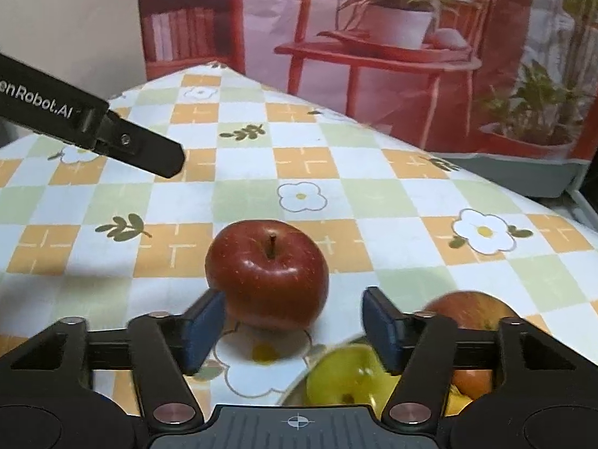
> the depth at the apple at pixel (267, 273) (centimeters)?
Looks like 19.5 cm.
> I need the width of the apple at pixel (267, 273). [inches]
About 2.5 in across.
